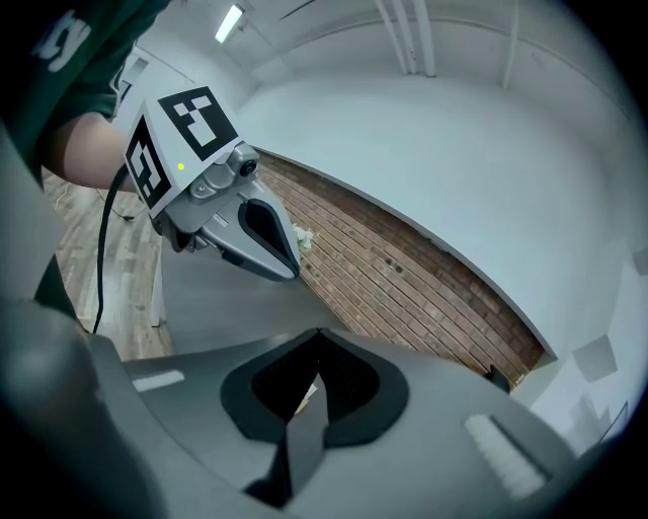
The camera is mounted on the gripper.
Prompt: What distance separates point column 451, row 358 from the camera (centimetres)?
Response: 54.2 centimetres.

